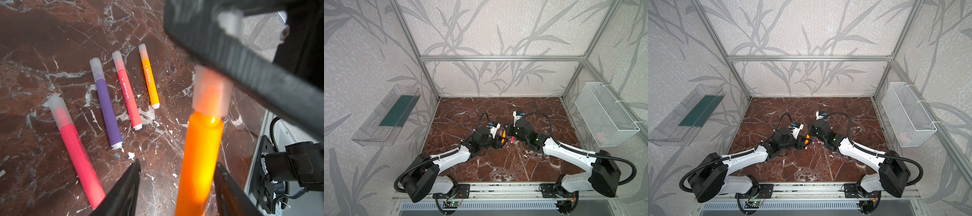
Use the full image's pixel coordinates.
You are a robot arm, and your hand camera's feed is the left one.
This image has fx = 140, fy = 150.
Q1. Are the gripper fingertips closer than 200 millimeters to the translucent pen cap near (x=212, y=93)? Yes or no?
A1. yes

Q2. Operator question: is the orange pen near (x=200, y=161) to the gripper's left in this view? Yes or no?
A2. no

